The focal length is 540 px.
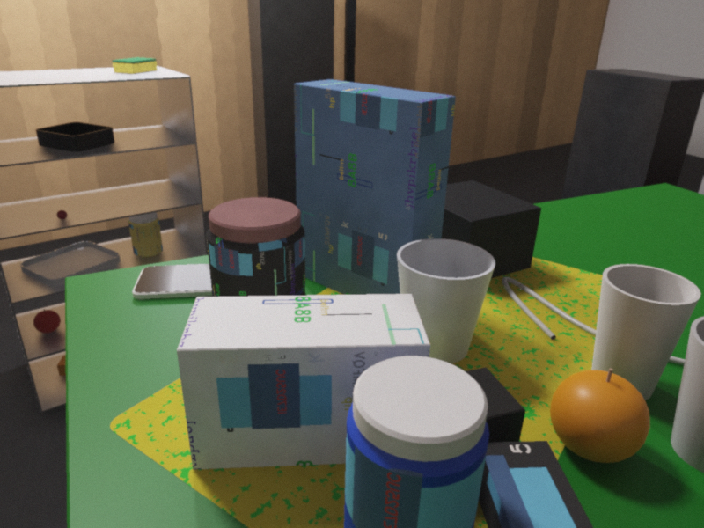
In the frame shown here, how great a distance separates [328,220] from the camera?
59.0cm

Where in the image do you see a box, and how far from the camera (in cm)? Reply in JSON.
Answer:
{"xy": [284, 372], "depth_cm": 34.8}

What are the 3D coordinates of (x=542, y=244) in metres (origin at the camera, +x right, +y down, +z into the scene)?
(0.266, -0.028, 0.760)

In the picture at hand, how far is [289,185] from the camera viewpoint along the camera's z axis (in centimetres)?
247.8

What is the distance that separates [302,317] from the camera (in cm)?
37.4

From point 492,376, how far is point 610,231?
20.19 inches

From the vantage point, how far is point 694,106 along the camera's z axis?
6.704ft

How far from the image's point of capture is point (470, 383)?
292 millimetres

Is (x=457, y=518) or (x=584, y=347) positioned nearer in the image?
(x=457, y=518)

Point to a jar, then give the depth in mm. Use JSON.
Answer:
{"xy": [256, 248], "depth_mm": 463}

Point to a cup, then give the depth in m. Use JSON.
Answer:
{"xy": [446, 297], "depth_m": 0.455}

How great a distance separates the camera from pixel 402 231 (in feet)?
1.73

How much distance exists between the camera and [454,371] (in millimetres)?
301

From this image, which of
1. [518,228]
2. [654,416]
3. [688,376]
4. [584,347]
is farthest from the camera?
[518,228]

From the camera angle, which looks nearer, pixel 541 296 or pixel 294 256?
pixel 294 256

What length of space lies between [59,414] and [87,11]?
1.85 meters

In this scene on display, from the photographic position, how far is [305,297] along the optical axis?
1.311 feet

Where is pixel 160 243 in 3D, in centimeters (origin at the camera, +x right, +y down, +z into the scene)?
(-61.0, -6.6, 173.5)

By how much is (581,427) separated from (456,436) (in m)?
0.16

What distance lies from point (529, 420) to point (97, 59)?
9.021 ft
